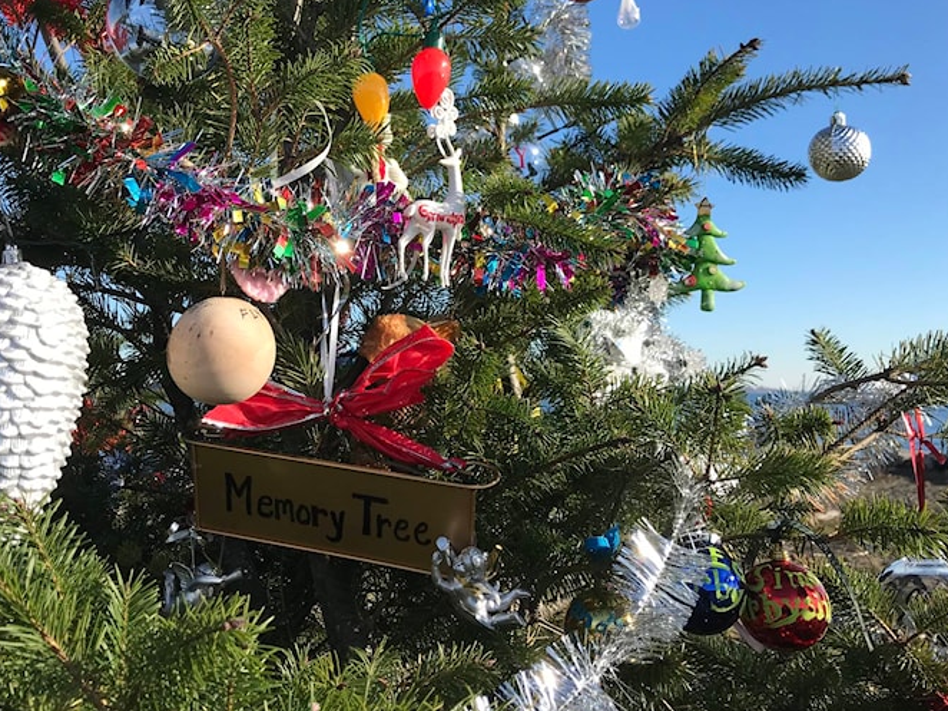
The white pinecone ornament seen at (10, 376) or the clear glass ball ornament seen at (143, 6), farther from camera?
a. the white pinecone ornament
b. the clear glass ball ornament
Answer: b.
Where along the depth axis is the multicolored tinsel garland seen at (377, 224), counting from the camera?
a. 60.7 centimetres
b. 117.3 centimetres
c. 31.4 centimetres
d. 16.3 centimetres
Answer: a.
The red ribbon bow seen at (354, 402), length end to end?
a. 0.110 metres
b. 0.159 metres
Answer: b.
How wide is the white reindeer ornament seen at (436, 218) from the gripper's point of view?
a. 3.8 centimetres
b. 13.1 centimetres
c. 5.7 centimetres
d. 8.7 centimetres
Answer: a.
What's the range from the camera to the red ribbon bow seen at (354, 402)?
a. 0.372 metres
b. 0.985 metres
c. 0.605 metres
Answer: c.
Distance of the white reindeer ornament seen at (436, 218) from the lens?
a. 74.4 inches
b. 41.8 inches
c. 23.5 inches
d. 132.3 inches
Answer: c.
